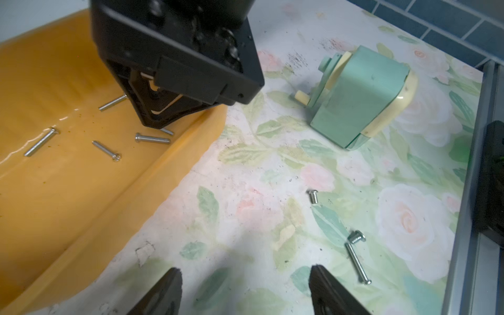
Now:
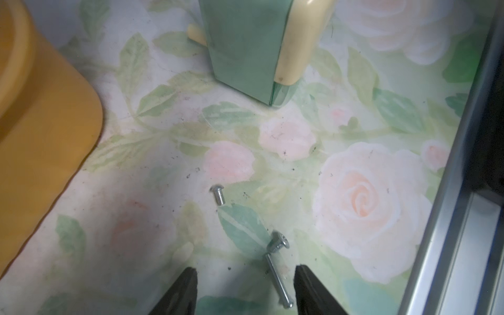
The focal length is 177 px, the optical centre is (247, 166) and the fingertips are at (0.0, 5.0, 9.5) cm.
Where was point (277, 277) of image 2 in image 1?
[356, 262]
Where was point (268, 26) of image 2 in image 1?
[373, 105]
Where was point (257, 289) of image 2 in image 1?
[341, 268]
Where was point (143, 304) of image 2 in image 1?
[259, 262]
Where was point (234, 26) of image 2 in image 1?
[351, 100]
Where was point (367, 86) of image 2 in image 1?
[403, 150]
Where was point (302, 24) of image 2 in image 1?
[395, 108]
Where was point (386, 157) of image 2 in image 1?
[420, 197]
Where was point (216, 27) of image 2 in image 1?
[336, 98]
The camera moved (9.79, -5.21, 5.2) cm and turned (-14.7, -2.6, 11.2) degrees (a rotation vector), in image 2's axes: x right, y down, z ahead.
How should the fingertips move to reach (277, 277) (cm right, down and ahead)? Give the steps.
Same point in image 1: (356, 262)
Lens distortion: small
Corrected for the turn = (356, 262) rotated by (14.7, 2.6, -11.2) degrees = (369, 190)
Disparity in x = 369 - 277 = 92 px
Pixels from centre = 369 - 247 = 122 px
Depth = (focal length × move right - pixels from centre × move ahead) / disparity = (177 × 9.79 - 122 × 5.2) / 92 = (1732.83 - 634.4) / 92 = 1098.43 / 92 = 11.9 cm
Right of the camera ≈ 2.1 cm
Down from the camera ≈ 6.9 cm
From the fingertips = (right, down, depth) - fingertips = (2.1, 6.9, 11.9) - (0.0, 5.0, 9.5) = (2.1, 1.9, 2.4) cm
Would closing now pinch that exact spot? no
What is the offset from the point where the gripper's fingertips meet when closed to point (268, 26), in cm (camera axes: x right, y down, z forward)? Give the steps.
Same point in image 1: (373, 105)
Lens distortion: small
Corrected for the turn = (373, 105) rotated by (14.7, 2.6, -11.2) degrees = (385, 14)
Disparity in x = 385 - 268 = 117 px
Pixels from centre = 385 - 247 = 138 px
Depth = (focal length × move right - pixels from centre × move ahead) / disparity = (177 × 9.79 - 138 × 5.2) / 117 = (1732.83 - 717.6) / 117 = 1015.23 / 117 = 8.7 cm
Right of the camera ≈ 1.1 cm
Down from the camera ≈ -6.5 cm
From the fingertips = (right, down, depth) - fingertips = (1.1, -6.5, 8.7) - (0.0, 5.0, 9.5) = (1.1, -11.5, -0.8) cm
Would closing now pinch that exact spot? no
